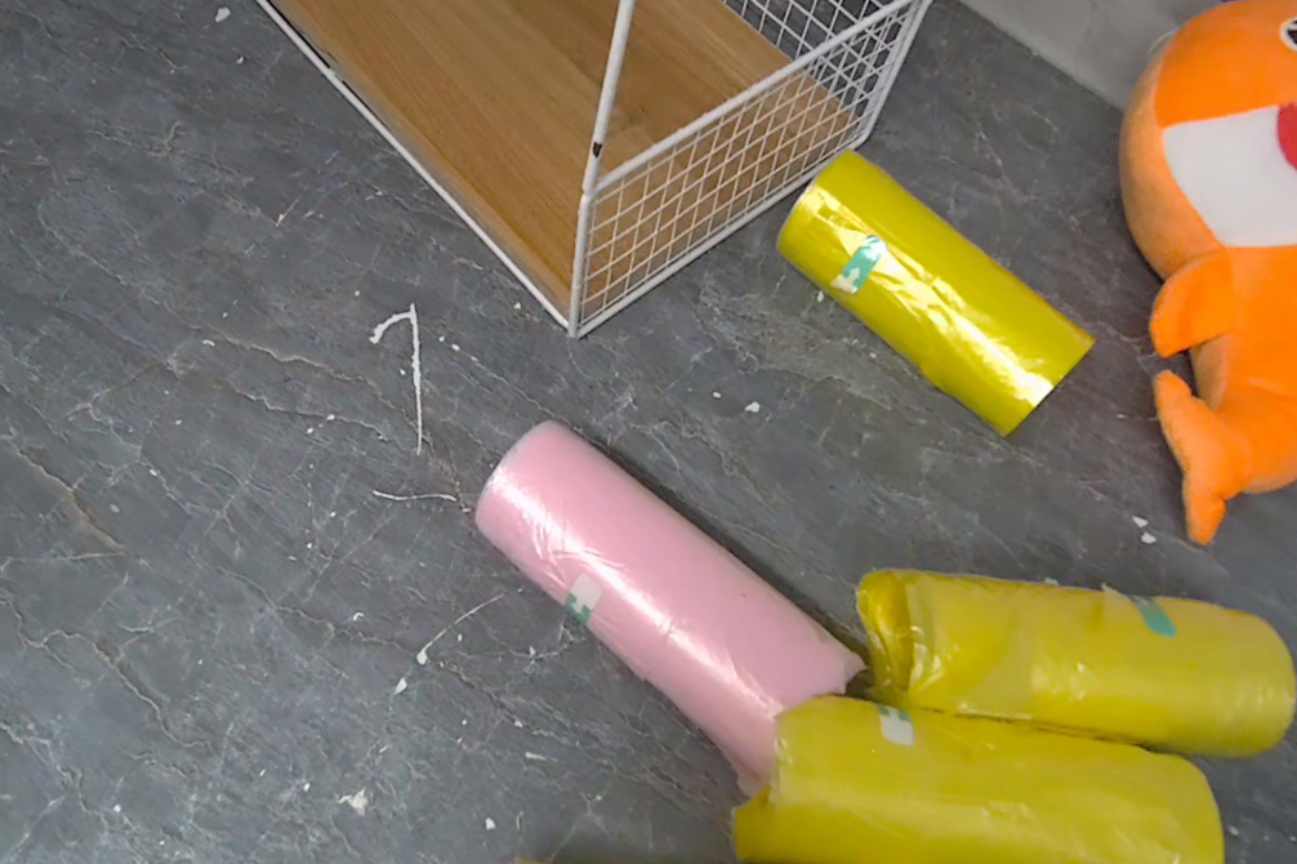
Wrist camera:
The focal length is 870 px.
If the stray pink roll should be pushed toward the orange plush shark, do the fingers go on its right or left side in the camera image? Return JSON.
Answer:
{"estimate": "left"}
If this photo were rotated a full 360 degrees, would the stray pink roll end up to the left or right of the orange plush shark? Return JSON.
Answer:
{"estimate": "left"}
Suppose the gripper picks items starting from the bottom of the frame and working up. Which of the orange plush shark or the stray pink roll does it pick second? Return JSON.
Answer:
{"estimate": "the orange plush shark"}
